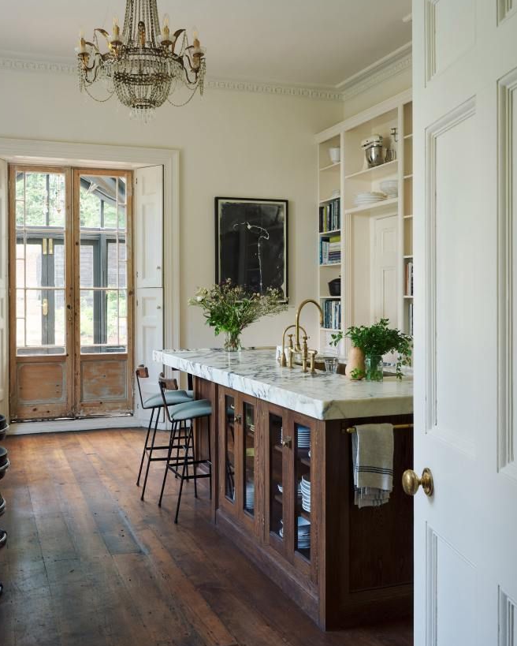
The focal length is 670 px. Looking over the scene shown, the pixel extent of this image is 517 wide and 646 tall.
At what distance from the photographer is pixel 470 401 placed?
53.4 inches

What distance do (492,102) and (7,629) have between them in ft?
8.94

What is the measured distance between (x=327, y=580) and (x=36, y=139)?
17.7ft

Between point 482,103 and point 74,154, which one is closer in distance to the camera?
point 482,103

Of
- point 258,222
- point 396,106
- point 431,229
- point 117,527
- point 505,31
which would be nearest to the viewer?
point 505,31

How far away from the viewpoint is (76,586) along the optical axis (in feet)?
10.6

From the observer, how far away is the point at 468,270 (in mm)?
1361

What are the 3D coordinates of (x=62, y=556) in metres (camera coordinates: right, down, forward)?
(-1.04, 1.24, 3.60)

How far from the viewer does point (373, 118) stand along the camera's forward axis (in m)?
6.54

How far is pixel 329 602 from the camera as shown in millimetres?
2777

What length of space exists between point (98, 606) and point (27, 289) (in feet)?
15.4

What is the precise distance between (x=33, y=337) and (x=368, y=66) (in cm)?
450

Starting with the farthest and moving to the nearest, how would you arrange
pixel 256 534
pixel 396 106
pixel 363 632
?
pixel 396 106
pixel 256 534
pixel 363 632

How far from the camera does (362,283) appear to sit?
7.14m

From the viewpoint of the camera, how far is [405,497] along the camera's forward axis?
115 inches

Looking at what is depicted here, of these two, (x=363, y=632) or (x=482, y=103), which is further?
(x=363, y=632)

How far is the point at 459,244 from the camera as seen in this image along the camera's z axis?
4.60 feet

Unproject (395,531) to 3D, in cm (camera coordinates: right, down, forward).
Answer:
(58, 89, 290)

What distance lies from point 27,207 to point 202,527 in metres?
4.38

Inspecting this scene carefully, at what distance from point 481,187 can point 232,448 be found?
111 inches

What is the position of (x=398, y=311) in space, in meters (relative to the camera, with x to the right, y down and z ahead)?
(1.32, -0.11, 6.36)

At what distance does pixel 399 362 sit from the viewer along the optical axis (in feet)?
10.8
